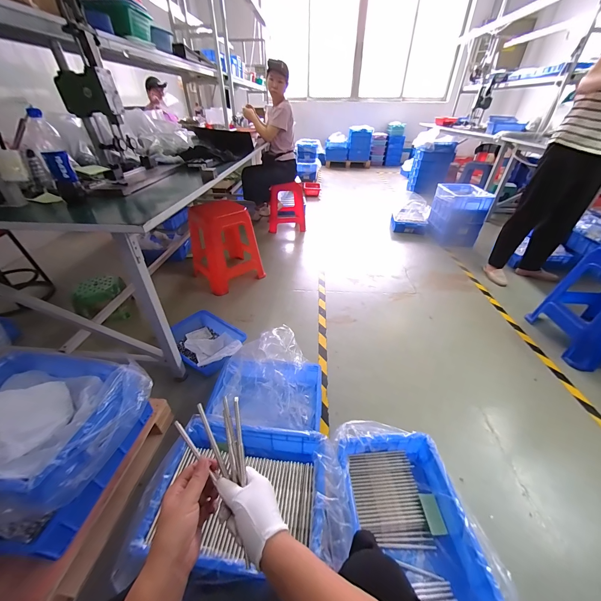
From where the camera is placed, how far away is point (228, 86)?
87.78 inches

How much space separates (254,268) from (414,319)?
1040mm

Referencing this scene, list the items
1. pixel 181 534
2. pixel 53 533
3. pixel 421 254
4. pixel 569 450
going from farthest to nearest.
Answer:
pixel 421 254 > pixel 569 450 > pixel 53 533 > pixel 181 534

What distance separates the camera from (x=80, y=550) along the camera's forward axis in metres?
0.660

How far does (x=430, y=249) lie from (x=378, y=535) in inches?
77.34

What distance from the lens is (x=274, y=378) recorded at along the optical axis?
3.259 feet

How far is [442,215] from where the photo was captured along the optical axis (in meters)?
2.234

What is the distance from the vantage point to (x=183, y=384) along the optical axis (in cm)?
118.8

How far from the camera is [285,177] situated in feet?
7.090

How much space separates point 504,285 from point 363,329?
1129 mm

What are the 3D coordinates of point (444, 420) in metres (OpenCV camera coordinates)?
(0.581, 0.484, 1.063)

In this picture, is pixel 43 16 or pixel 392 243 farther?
pixel 392 243

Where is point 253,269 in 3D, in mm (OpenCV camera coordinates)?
(-315, -207, 1749)

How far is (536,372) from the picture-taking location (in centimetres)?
116.8

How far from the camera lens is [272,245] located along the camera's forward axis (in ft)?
7.699

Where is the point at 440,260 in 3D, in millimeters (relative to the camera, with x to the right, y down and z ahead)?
(1048, -300, 1970)

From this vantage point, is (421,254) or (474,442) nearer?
(474,442)

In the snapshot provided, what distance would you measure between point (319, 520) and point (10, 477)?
66.7 cm

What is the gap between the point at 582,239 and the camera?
1.947 m

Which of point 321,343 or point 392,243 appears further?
point 392,243

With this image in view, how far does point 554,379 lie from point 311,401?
1.046 m

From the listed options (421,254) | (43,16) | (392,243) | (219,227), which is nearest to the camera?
(43,16)

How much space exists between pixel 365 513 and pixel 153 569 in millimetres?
668
